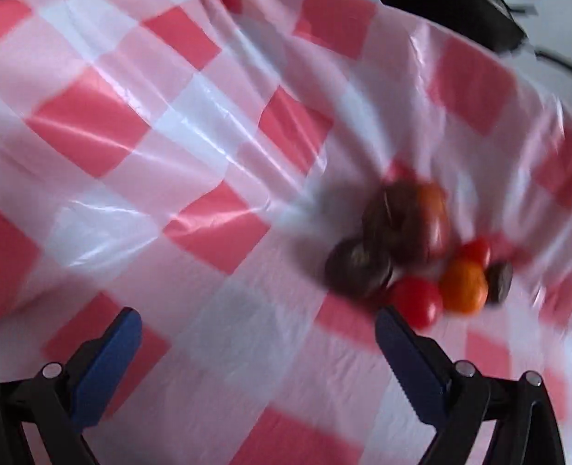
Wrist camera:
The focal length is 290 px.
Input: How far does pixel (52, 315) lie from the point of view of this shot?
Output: about 12 cm
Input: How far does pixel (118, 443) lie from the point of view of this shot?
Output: about 9 cm
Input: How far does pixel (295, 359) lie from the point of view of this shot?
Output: about 14 cm
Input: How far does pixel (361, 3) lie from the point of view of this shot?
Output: about 15 cm
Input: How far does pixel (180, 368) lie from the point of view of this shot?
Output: about 12 cm
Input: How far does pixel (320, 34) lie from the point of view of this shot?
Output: about 18 cm
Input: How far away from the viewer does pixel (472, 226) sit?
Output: about 21 cm
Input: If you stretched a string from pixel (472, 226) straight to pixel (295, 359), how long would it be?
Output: about 18 cm
